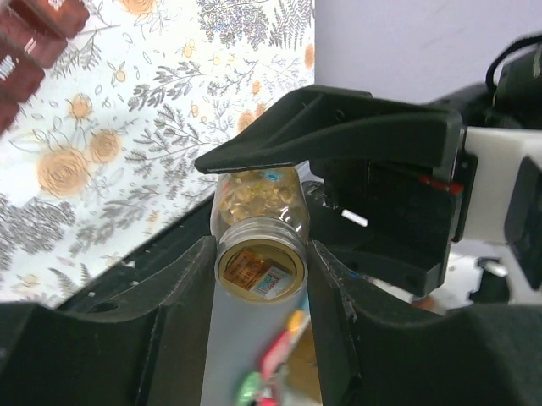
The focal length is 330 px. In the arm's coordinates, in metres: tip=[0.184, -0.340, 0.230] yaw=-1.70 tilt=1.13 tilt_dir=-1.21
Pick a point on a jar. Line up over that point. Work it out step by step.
Jar: pixel (260, 213)
Going straight down, the gripper lands at: (11, 173)
Error right in the picture ≈ 0.004 m
Error up in the picture ≈ 0.015 m, after correcting for the viewing angle (in raw pixels, the point is below the landing spot)
Picture right, in the arm's axes = (cos(yaw), sin(yaw)) = (cos(-1.70), sin(-1.70)) = (-0.129, -0.992)
Picture up, in the arm's axes = (-sin(yaw), cos(yaw)) = (0.992, -0.129)
Move = error right × picture right + error up × picture up = 0.004 × (-0.129, -0.992) + 0.015 × (0.992, -0.129) = (0.014, -0.006) m
Goal = tip + move = (0.184, -0.340) + (0.014, -0.006) = (0.198, -0.346) m
Distance to move = √(0.014² + (-0.006)²) = 0.015 m
Lined up before moving (within 0.02 m)? 0.015 < 0.02, so yes
